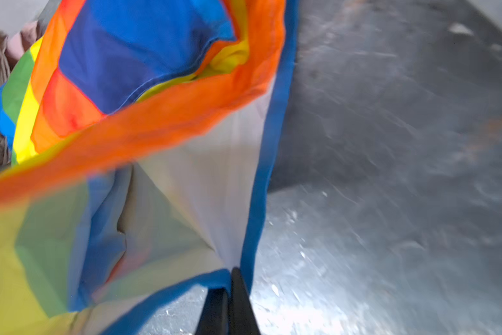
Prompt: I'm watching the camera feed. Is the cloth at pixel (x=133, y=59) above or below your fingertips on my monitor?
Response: above

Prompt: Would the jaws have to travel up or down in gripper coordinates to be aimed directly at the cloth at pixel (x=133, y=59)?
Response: up

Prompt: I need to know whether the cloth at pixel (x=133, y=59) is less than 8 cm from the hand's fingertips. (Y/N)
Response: N

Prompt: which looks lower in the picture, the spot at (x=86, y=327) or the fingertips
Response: the spot at (x=86, y=327)

